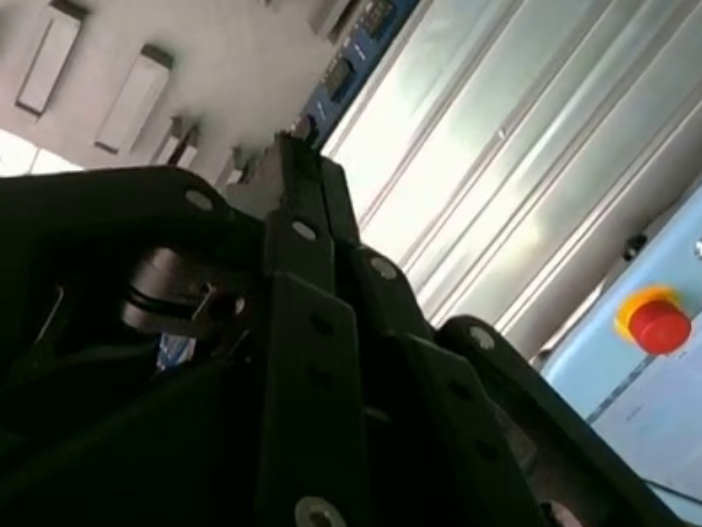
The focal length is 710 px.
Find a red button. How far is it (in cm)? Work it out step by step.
Position in the image: (662, 325)
Endpoints: (640, 308), (679, 347)
Span in pixels = √((679 − 640)² + (347 − 308)²) = 55 px
Real span ≈ 2.9 cm
Depth = focal length × real span / span in pixels = 710 × 2.9 / 55 = 37.4 cm
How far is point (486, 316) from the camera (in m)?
0.438
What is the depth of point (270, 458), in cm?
7.1
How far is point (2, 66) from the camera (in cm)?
34.9
